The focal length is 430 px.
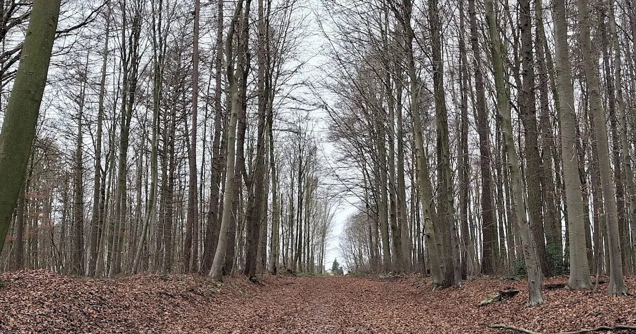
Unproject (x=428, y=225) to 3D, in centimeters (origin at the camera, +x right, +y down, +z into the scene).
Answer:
(338, 179, 1325)

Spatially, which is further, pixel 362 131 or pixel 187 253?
pixel 362 131

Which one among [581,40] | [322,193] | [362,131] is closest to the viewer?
[581,40]

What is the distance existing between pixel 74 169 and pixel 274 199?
41.2ft

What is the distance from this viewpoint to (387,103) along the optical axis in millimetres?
19438

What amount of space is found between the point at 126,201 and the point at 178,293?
1542 centimetres

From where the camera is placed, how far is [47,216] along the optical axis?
2102 centimetres

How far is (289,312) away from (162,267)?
1263cm

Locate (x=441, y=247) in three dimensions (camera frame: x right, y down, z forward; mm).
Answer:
(3877, 2510, 13547)

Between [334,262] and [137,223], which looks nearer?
[137,223]

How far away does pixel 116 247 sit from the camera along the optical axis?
762 inches

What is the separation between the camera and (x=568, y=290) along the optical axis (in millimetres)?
8164

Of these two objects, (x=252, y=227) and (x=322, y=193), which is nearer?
(x=252, y=227)

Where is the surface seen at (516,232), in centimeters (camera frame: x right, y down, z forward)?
(807, 268, 1766)

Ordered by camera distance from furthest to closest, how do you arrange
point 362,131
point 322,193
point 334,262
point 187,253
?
point 334,262 > point 322,193 > point 362,131 > point 187,253

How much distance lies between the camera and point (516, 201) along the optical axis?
316 inches

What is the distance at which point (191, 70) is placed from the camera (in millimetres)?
18844

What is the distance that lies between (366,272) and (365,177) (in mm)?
11629

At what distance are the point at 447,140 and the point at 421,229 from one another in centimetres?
1987

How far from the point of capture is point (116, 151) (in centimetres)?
2092

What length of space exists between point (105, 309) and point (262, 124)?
36.2 feet

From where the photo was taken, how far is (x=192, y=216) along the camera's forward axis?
14.8 meters

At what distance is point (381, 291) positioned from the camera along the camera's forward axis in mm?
15102
